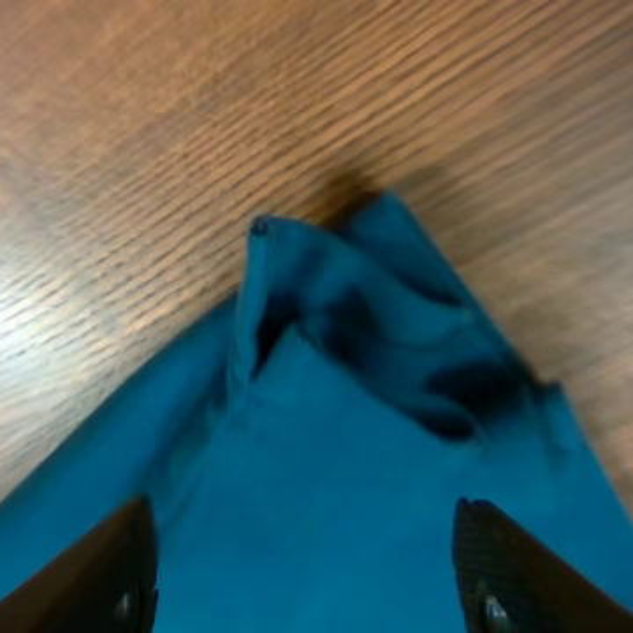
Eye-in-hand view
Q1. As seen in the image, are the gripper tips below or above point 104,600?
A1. above

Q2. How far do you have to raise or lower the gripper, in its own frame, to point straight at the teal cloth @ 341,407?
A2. 0.028 m down

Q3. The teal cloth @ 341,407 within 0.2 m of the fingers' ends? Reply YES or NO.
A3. YES

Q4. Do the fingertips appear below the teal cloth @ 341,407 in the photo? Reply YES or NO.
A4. YES

